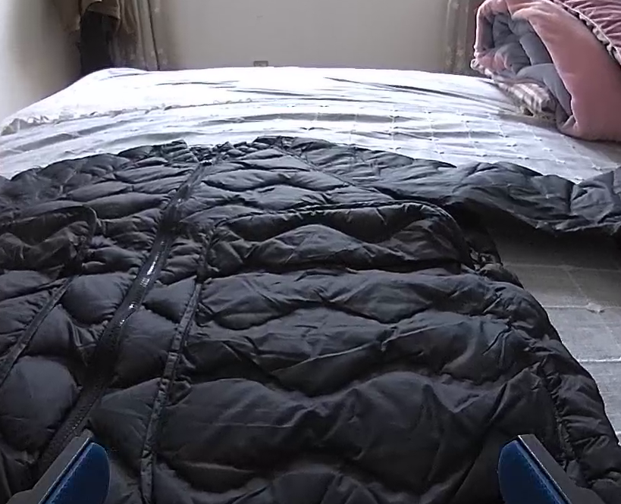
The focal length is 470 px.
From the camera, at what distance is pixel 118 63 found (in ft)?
7.798

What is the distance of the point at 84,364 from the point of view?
268 millimetres

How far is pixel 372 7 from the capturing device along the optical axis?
2.441 metres

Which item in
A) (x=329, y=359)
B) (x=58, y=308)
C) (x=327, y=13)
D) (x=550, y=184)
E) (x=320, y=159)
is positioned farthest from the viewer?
(x=327, y=13)

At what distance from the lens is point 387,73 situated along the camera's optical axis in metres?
1.452

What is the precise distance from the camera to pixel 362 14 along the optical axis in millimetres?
2465

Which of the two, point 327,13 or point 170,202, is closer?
point 170,202

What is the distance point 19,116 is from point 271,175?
1.024 meters

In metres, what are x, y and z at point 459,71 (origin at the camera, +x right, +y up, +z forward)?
(0.822, 1.021, 2.378)

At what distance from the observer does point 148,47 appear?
7.807ft

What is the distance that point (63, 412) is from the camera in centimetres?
23.0

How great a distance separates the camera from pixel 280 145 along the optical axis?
26.73 inches

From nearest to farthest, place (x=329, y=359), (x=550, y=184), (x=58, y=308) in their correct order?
(x=329, y=359) < (x=58, y=308) < (x=550, y=184)

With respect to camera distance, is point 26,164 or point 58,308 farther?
point 26,164

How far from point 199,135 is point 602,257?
0.675 meters

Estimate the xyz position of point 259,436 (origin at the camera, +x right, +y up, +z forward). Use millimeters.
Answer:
(-25, -89, 214)

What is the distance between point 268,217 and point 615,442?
12.85 inches

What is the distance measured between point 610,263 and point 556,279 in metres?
0.093

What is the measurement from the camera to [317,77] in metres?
1.331

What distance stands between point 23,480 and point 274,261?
0.236 m

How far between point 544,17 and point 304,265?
1010 mm

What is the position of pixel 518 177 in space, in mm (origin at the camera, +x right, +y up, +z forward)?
(249, 94, 520)

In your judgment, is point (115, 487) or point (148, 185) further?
point (148, 185)
